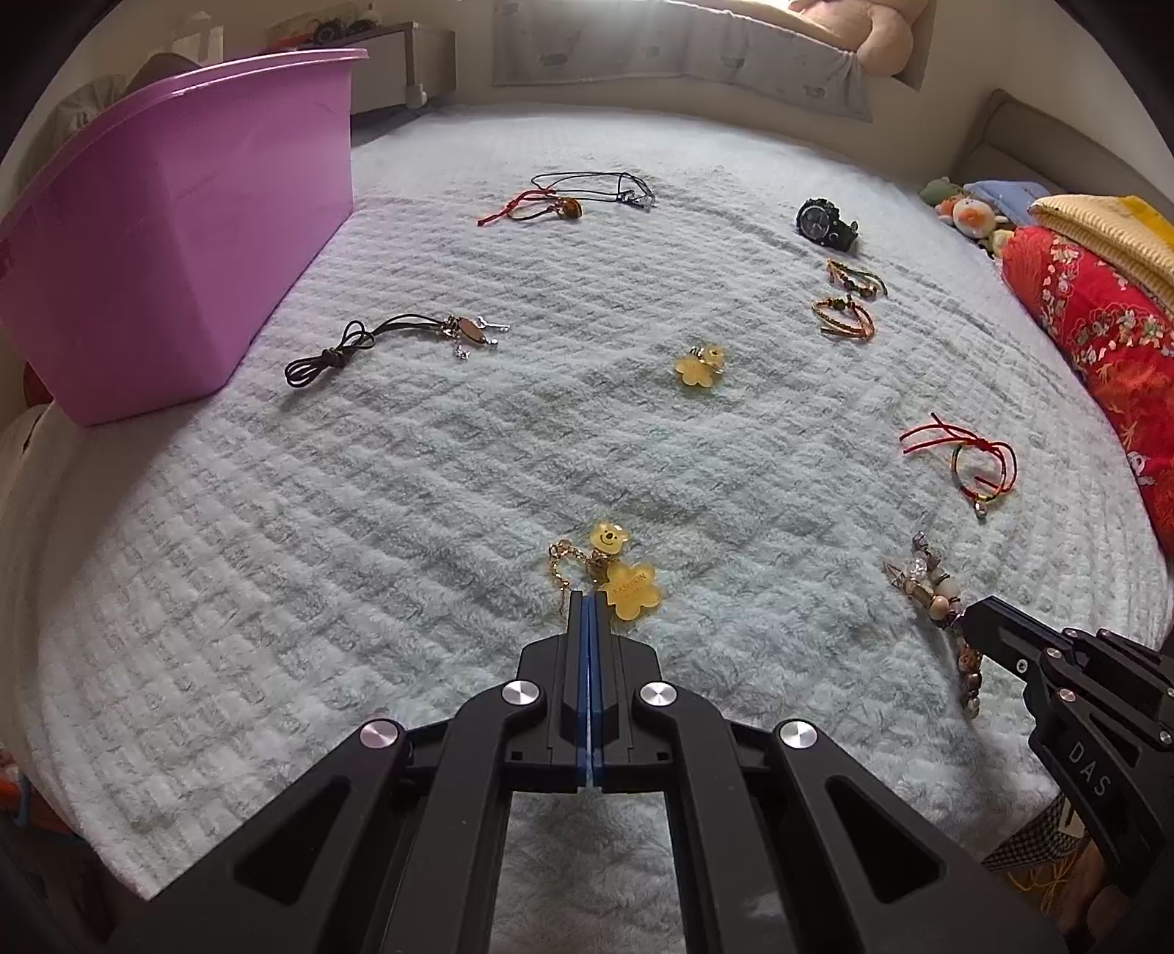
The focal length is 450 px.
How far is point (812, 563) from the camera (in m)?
0.16
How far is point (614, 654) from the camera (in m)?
0.09
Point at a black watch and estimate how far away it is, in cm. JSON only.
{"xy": [821, 223], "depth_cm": 36.1}
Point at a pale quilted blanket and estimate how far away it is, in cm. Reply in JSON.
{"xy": [238, 574], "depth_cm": 13.4}
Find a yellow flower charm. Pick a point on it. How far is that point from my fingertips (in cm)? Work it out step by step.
Where the fingertips would meet: pixel (586, 608), depth ≈ 13.1 cm
Yellow flower charm: pixel (629, 588), depth ≈ 14.6 cm
Ahead = object depth − fingertip depth = 14.6 − 13.1 = 1.5 cm
Right of the fingertips ≈ 1.4 cm
Down from the fingertips ≈ -0.3 cm
Straight-line distance = √(ahead² + right² + down²) = √(1.5² + 1.4² + (-0.3)²) = 2.1 cm
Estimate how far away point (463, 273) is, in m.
0.27
